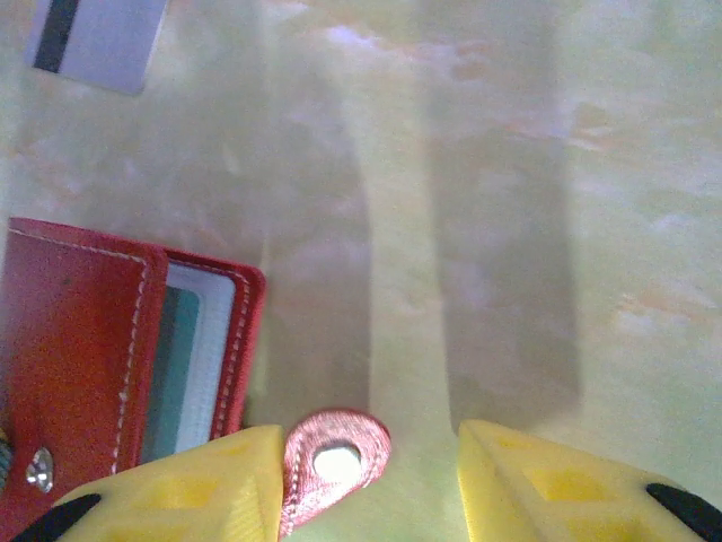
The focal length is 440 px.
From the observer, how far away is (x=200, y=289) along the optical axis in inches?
3.88

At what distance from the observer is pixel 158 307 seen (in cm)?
8.5

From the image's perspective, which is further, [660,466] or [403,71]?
[403,71]

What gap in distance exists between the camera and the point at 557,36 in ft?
0.31

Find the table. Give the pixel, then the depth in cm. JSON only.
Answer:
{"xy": [508, 226], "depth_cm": 9.5}

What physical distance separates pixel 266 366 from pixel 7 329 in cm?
6.2

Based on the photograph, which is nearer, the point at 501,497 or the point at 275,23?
the point at 501,497

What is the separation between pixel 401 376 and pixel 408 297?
0.02m

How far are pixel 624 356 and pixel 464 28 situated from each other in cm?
7.9

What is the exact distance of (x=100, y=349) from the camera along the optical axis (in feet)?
0.29

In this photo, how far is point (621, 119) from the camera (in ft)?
0.29

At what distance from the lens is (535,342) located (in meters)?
0.09

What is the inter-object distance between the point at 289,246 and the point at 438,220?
0.125 ft

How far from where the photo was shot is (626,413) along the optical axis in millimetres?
86

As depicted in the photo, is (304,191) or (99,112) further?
(99,112)

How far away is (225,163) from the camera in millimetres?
119

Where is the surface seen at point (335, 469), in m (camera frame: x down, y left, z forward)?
(0.043, 0.006, 0.096)

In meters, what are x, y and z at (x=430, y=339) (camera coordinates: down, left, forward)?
(0.015, -0.015, 0.099)
